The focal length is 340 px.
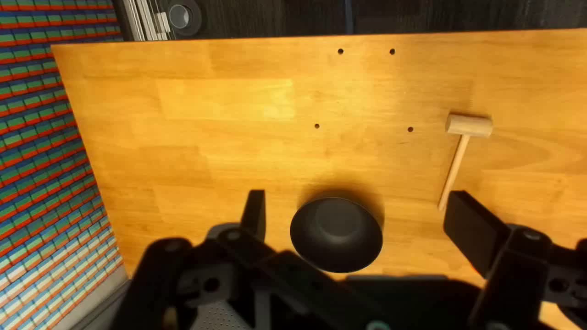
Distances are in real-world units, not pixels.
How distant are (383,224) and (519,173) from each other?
0.802 ft

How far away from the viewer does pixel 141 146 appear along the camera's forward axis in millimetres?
715

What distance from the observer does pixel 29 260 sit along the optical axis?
2.932 feet

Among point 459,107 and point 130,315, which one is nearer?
point 130,315

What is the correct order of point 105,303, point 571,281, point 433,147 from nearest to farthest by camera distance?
point 571,281
point 433,147
point 105,303

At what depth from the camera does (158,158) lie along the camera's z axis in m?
0.718

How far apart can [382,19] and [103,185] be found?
109.9 cm

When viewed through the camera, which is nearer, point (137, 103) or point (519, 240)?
point (519, 240)

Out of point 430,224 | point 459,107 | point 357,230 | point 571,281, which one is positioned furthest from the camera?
point 357,230

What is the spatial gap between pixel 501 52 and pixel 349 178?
0.308m

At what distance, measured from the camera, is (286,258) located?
94 millimetres

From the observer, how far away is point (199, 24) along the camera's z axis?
4.582ft

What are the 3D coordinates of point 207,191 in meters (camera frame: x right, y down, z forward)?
(-0.189, 0.054, 0.724)

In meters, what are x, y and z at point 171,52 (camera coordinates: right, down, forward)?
(-0.222, -0.207, 0.607)

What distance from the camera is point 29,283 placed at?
897 mm

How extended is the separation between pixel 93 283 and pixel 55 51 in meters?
0.783

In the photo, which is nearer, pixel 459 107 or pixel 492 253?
pixel 492 253

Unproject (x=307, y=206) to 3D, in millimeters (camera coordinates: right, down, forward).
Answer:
(23, 75, 637)

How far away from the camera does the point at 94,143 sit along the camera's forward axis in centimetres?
74.2

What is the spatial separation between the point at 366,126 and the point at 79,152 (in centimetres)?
87.0

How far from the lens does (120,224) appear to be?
835 millimetres

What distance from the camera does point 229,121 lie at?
639 millimetres

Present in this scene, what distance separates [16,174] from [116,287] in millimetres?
566
